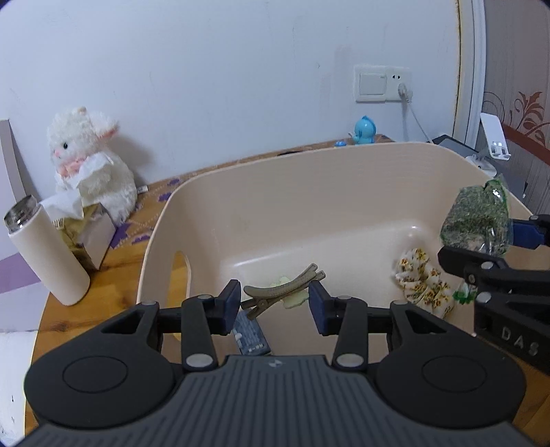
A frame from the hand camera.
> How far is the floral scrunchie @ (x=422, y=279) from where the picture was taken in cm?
around 22.8 cm
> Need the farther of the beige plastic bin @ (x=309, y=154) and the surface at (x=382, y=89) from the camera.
the surface at (x=382, y=89)
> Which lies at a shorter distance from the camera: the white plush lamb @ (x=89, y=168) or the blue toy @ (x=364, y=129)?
the white plush lamb
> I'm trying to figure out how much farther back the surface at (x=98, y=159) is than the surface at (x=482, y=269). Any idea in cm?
around 24.8 cm
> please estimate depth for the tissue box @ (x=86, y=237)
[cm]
around 30.2 cm
